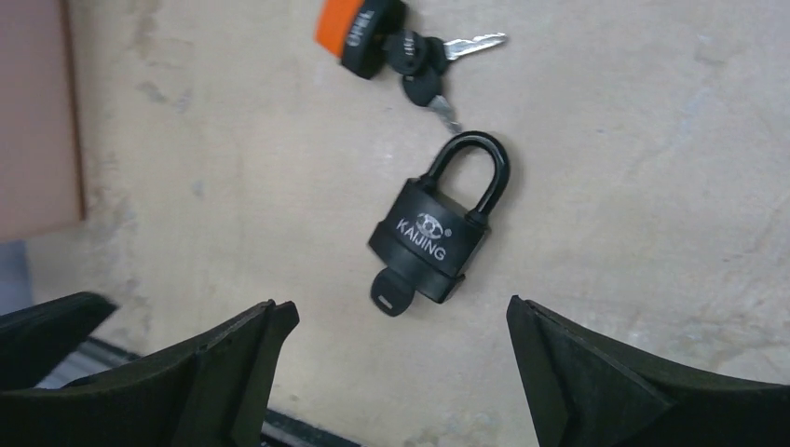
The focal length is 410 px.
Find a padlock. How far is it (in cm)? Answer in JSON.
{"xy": [429, 235], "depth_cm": 21.4}
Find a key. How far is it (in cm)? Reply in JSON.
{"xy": [423, 86], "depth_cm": 21.9}
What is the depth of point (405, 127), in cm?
23.9
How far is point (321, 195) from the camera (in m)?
0.275
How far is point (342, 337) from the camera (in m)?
0.288
